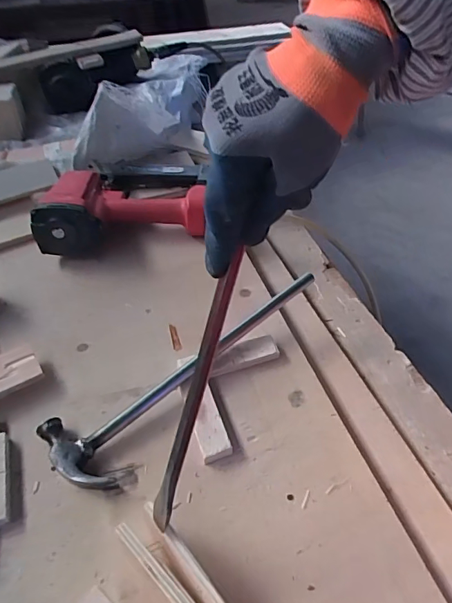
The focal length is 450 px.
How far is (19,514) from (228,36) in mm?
1353

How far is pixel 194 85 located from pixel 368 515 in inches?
37.81

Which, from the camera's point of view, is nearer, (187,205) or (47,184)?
(187,205)

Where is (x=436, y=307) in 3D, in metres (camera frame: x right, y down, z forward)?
(0.737, 0.021, 1.589)

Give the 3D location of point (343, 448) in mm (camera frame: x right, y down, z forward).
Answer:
(122, 152, 470)

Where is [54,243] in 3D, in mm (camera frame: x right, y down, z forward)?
(-242, -82, 641)

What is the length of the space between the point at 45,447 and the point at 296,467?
25.6 centimetres

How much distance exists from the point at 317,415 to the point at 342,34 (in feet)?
1.239

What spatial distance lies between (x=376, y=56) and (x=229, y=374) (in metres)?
0.370

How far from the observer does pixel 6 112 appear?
89.2 cm

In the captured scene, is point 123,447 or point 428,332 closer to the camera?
point 123,447

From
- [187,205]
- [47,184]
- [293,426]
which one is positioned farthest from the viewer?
[47,184]

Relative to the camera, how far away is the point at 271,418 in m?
0.495

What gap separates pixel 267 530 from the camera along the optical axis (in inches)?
16.40

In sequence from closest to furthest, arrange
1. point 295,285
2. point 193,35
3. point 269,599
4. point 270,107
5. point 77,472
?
point 270,107 → point 269,599 → point 77,472 → point 295,285 → point 193,35

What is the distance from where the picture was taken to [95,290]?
2.067 ft

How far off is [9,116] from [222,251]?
2.689 feet

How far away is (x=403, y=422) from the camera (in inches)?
20.72

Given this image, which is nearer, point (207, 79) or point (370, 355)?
point (370, 355)

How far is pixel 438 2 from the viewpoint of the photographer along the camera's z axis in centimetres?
20.2

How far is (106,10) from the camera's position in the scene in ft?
5.549

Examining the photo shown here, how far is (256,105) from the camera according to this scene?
235 mm

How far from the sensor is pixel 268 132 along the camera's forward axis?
232 mm
